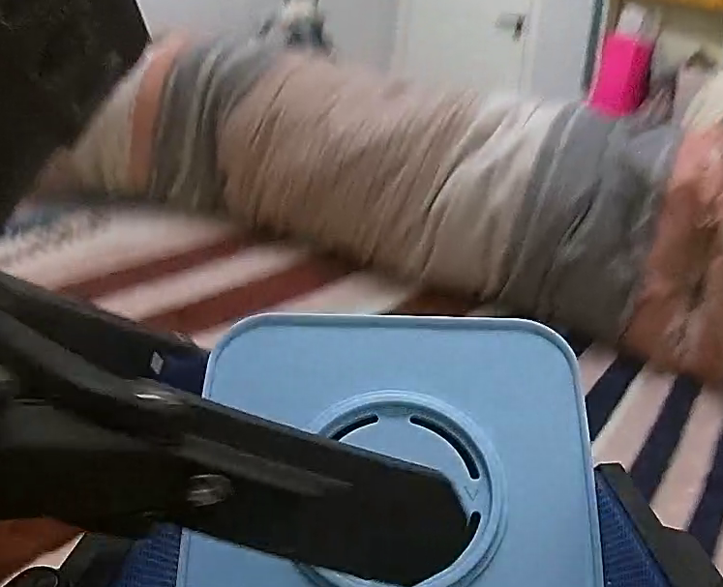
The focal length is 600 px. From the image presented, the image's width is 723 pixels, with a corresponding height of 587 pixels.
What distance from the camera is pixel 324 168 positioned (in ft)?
2.33

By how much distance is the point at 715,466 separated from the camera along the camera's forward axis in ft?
1.47

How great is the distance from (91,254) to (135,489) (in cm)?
74.3

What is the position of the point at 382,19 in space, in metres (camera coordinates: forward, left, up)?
(3.307, -0.116, 1.639)

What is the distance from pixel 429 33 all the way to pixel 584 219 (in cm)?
309.7

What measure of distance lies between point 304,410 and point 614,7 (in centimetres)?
293.4

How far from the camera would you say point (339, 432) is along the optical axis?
110 millimetres

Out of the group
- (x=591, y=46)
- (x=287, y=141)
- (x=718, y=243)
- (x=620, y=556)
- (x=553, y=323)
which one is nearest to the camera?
(x=620, y=556)

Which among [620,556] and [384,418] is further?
[384,418]

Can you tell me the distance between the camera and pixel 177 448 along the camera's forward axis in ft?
0.22

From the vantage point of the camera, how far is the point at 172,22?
234.5 cm

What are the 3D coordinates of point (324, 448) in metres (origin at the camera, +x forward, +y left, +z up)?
(0.077, 0.005, -0.020)

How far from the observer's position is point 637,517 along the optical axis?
0.293ft

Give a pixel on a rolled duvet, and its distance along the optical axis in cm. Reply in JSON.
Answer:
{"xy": [483, 194], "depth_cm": 63.5}

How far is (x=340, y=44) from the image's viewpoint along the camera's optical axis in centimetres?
312.9

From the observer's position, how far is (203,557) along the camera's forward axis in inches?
3.77

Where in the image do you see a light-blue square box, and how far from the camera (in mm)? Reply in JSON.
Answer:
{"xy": [464, 368], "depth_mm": 117}

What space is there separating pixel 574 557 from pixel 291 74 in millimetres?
768

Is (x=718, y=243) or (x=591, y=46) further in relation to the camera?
(x=591, y=46)
